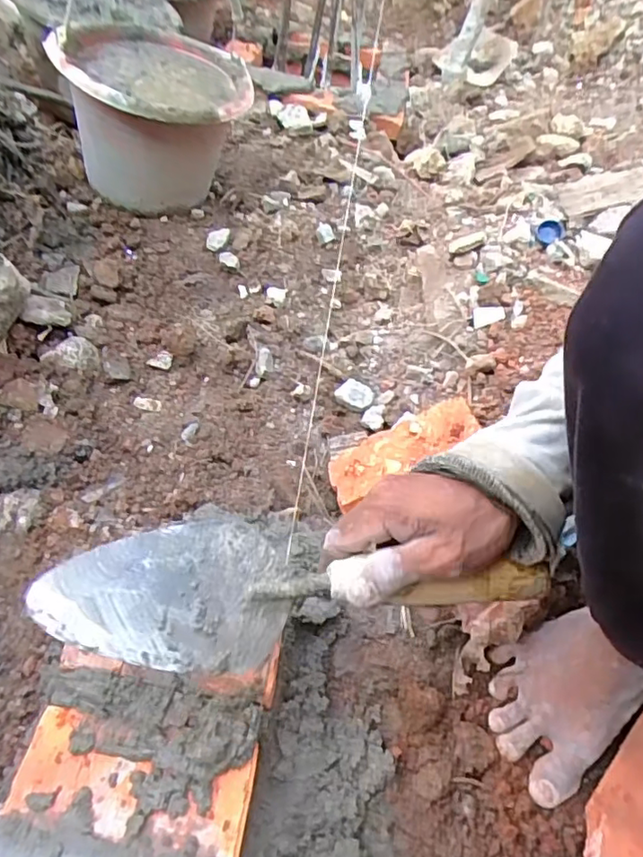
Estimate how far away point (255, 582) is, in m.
0.340
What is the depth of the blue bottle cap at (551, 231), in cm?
74.7
